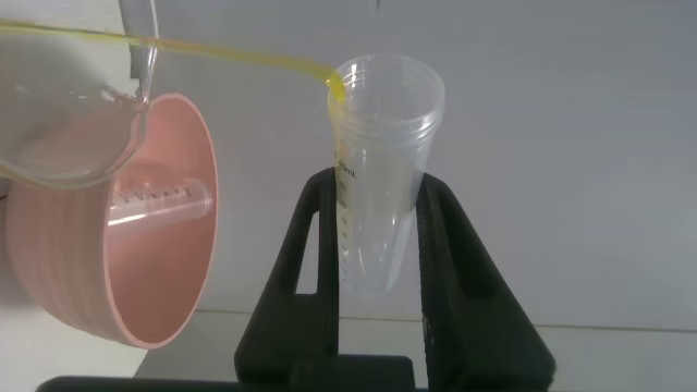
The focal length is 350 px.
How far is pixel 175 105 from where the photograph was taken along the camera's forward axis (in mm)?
210

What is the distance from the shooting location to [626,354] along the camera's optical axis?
47.6cm

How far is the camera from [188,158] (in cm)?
26.0

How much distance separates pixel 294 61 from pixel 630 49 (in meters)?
0.28

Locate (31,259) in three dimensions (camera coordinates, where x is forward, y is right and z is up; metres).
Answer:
(0.152, -0.137, -0.026)

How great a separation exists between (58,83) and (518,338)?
262mm

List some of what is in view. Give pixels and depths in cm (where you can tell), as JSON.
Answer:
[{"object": "thin yellow stream", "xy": [218, 49], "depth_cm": 27.6}, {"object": "empty clear tube", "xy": [160, 204]}, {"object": "pink bowl", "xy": [186, 285], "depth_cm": 25.2}]

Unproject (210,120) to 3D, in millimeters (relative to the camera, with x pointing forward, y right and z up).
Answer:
(300, -115, 68)

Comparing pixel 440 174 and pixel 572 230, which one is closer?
pixel 440 174

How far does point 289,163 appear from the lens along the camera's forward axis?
12.64 inches

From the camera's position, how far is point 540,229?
37.0 cm

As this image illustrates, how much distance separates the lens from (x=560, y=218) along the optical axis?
1.195 feet

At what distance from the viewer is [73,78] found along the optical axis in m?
0.22

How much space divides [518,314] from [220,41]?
11.08 inches

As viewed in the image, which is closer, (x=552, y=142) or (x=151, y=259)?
(x=151, y=259)

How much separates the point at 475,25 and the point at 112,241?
0.31 metres

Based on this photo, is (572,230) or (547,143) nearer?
(547,143)

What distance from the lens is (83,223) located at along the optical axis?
5.60 inches
